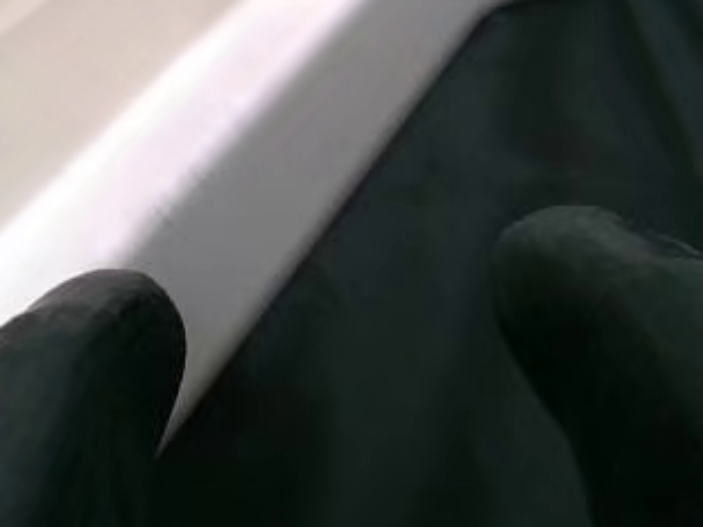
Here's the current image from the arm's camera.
**Question:** which is deeper the surface at (193, 258) or the surface at (193, 96)
1: the surface at (193, 96)
2: the surface at (193, 258)
**Answer:** 1

**Question:** Estimate the distance that separates the surface at (109, 353) and the surface at (98, 127).
1: 0.477 m
2: 0.114 m
3: 0.234 m
**Answer:** 2

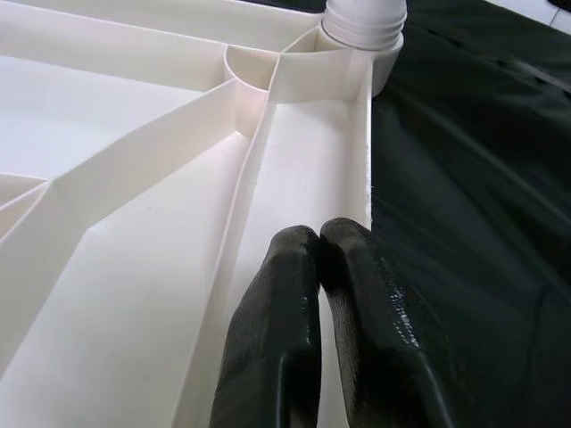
**Question:** which is deeper the surface at (376, 296) or the surface at (164, 226)
1: the surface at (164, 226)
2: the surface at (376, 296)
**Answer:** 1

**Question:** Estimate the distance that separates the surface at (10, 388) and the surface at (492, 309).
1: 0.185 m
2: 0.098 m
**Answer:** 1

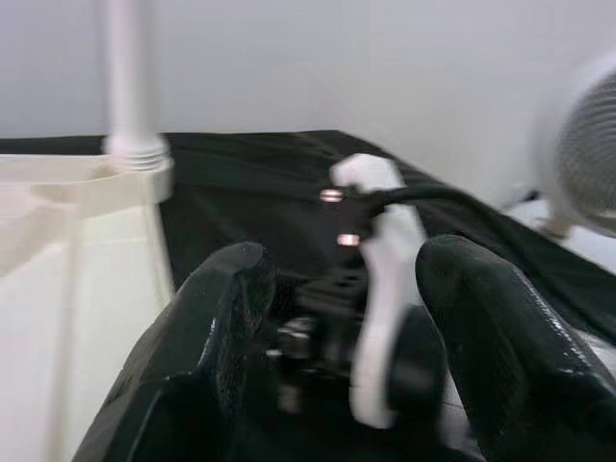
**Question:** which is deeper the surface at (71, 356) or the surface at (16, 241)
1: the surface at (71, 356)
2: the surface at (16, 241)
**Answer:** 2

**Question:** Estimate the distance that separates the surface at (71, 356) and the surface at (114, 170).
1: 0.321 m
2: 0.105 m
3: 0.183 m
**Answer:** 3

